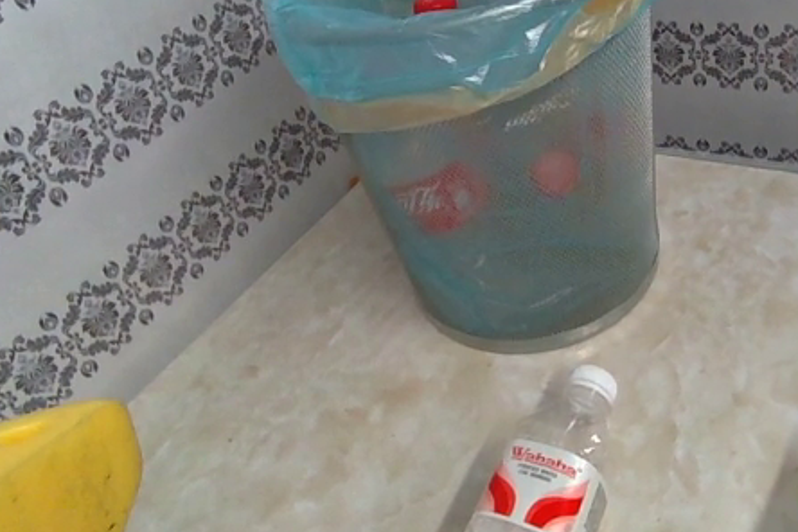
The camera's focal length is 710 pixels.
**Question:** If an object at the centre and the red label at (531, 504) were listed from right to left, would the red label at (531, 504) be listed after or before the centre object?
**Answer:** before

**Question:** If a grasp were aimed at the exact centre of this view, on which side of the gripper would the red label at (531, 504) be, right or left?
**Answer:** right

